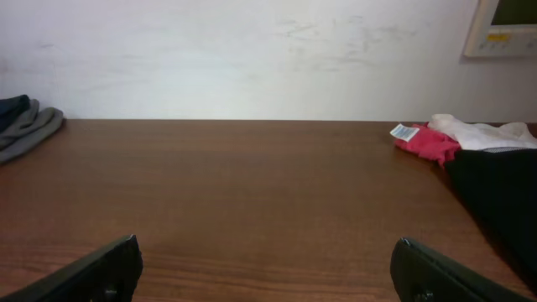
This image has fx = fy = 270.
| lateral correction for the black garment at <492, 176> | Right |
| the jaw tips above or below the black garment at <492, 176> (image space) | Below |
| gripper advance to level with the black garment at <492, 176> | 0.26 m |
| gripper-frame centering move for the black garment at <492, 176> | Right 0.32 m / down 0.12 m |
